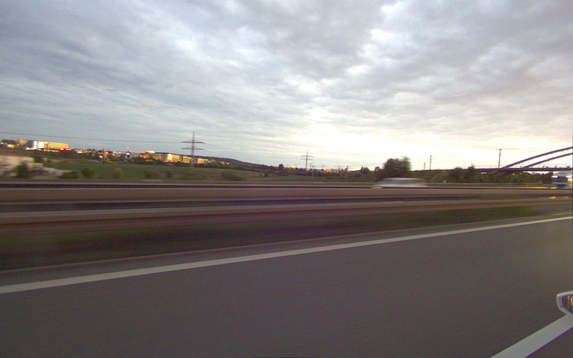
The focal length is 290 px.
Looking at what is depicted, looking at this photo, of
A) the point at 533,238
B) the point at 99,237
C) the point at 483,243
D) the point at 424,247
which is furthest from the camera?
the point at 533,238

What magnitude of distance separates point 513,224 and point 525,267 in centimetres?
678

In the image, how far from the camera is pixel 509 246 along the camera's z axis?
7108 mm

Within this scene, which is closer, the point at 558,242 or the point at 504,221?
the point at 558,242

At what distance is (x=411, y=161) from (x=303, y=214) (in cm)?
7147

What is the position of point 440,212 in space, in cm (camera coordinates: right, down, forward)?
(582, 116, 1123)

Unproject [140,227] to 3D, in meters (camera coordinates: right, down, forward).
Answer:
(-2.79, 0.84, 5.54)

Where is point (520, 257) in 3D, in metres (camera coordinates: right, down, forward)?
(4.73, 1.50, 6.01)

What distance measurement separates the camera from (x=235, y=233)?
6792 millimetres

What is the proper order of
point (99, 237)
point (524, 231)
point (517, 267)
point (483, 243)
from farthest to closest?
1. point (524, 231)
2. point (483, 243)
3. point (99, 237)
4. point (517, 267)

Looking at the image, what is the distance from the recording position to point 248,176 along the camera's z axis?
49.7 metres

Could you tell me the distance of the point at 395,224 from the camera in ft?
30.9

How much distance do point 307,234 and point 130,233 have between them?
159 inches

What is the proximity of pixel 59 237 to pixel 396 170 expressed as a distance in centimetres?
7236

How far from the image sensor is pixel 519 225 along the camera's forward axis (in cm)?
1060

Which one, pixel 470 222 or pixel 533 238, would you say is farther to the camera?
pixel 470 222

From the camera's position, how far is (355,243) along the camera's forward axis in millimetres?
6992

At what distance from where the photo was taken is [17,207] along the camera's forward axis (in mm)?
6993

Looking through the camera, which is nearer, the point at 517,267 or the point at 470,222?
the point at 517,267

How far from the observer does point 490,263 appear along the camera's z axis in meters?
5.61

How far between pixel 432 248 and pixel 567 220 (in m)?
10.1

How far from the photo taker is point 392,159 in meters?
71.2

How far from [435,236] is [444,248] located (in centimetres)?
151
